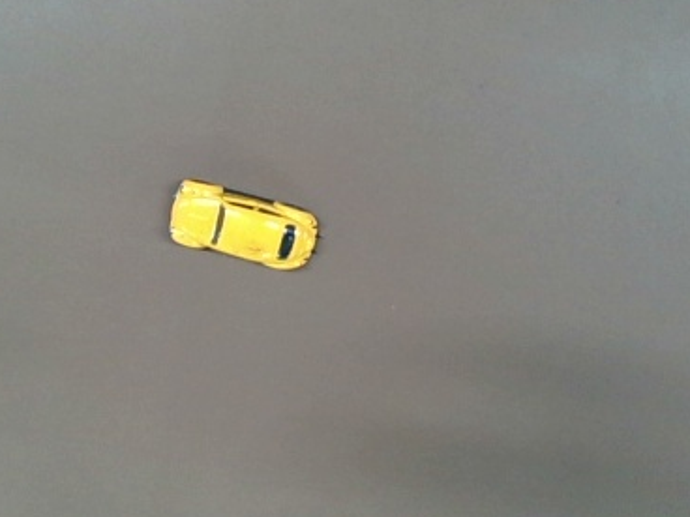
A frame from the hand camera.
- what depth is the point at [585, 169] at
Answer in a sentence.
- The distance from the camera to the point at [585, 169] comes out to 54.8 cm.
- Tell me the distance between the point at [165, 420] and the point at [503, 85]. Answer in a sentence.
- From the point at [165, 420] to the point at [503, 85] it is 36.1 cm.
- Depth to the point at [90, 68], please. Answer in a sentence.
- The point at [90, 68] sits 51.4 cm from the camera.
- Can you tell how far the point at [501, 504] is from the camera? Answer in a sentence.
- From the viewpoint of this photo, the point at [501, 504] is 59.9 cm away.
